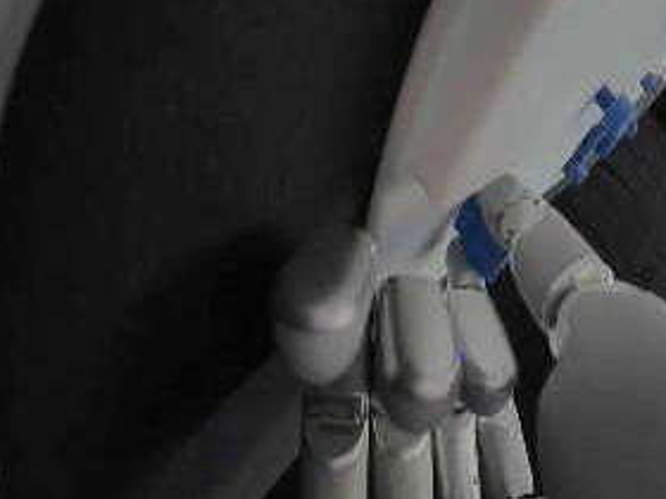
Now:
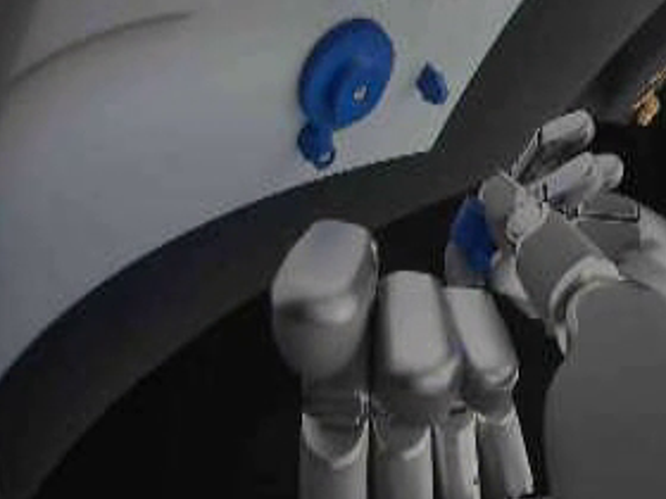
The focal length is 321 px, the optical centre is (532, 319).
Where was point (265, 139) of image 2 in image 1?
[540, 189]
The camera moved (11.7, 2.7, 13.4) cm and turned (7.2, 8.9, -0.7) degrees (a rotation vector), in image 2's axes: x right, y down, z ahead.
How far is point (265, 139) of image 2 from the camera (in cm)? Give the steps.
Same point in image 1: (540, 189)
Lens distortion: too large to triangulate
Estimated depth ≈ 13.2 cm
